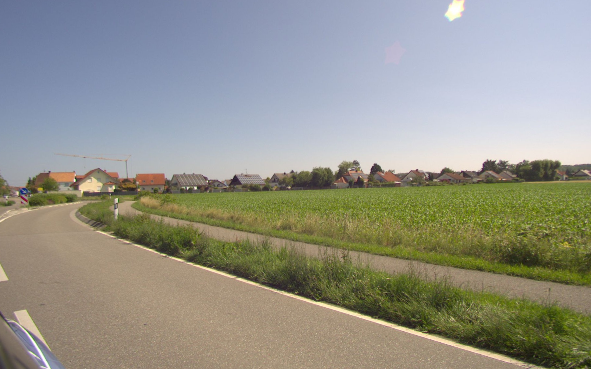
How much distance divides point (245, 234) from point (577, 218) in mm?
15229

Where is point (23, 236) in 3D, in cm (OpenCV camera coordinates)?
(-906, 167, 1078)

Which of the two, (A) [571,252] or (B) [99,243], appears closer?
(A) [571,252]

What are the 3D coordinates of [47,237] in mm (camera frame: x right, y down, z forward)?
(-7919, 1660, 10343)

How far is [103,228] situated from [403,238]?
1110 centimetres

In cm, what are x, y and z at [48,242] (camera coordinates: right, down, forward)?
(-719, 164, 940)

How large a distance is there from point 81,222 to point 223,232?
28.8 feet

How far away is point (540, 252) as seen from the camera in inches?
267

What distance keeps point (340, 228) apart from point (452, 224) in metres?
7.27

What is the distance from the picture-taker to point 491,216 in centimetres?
1766

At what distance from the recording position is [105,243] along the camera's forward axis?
9480 millimetres

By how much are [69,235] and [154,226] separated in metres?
4.10

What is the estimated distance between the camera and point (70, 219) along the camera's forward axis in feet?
56.9

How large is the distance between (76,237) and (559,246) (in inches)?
526

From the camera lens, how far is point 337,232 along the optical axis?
423 inches

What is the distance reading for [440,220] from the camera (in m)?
16.7

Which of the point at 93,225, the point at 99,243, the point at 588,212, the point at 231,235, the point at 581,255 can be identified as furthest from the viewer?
the point at 588,212

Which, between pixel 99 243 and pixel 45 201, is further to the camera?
pixel 45 201

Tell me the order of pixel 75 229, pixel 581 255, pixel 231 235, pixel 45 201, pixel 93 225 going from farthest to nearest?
pixel 45 201, pixel 93 225, pixel 75 229, pixel 231 235, pixel 581 255

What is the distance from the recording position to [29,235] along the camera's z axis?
10.9 meters

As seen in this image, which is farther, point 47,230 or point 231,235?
point 47,230

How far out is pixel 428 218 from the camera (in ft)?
55.2

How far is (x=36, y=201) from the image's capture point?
32.5m
